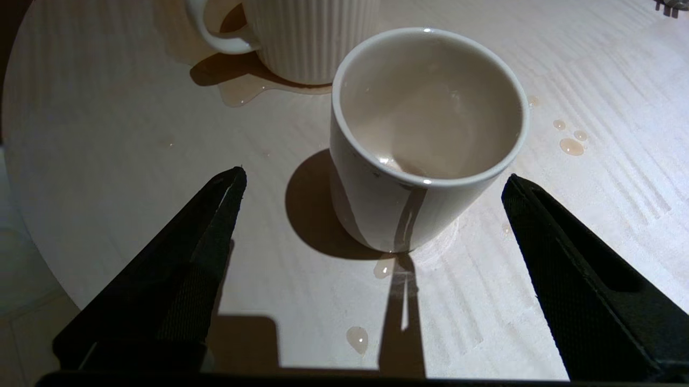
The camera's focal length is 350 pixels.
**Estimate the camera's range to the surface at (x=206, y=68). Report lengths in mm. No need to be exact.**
266

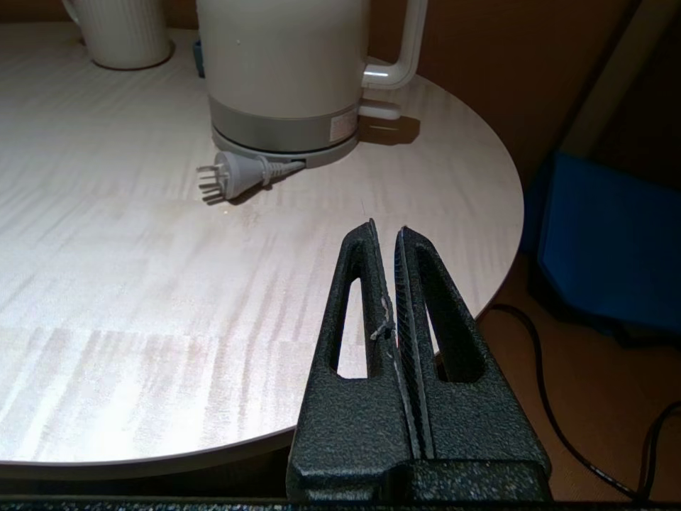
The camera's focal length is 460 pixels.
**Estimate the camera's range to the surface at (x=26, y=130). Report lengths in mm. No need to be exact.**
436

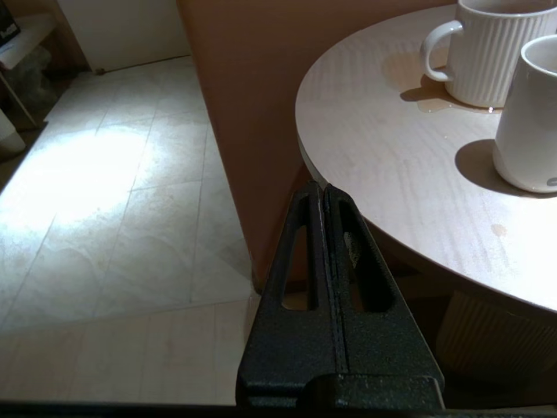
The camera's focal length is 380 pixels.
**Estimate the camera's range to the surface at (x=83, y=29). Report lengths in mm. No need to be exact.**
2380

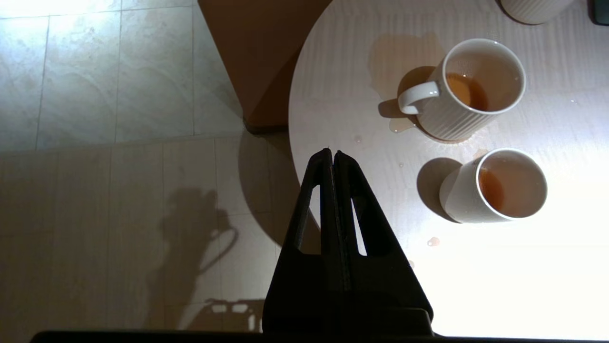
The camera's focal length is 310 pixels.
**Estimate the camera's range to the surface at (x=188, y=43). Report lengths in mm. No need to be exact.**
1308

